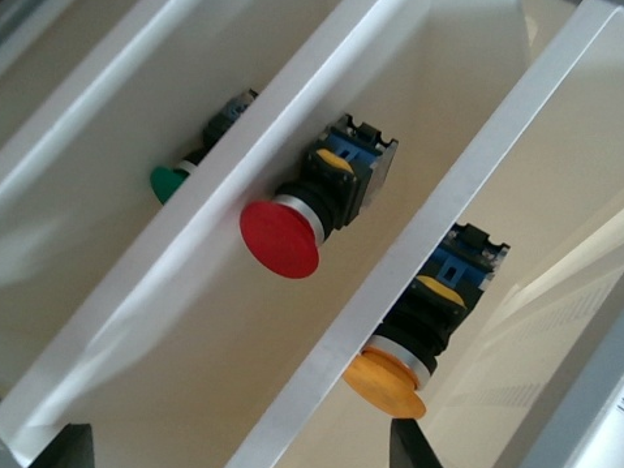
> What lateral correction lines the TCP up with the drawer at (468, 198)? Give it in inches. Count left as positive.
-3.0
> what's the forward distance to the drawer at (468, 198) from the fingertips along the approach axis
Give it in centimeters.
1.3
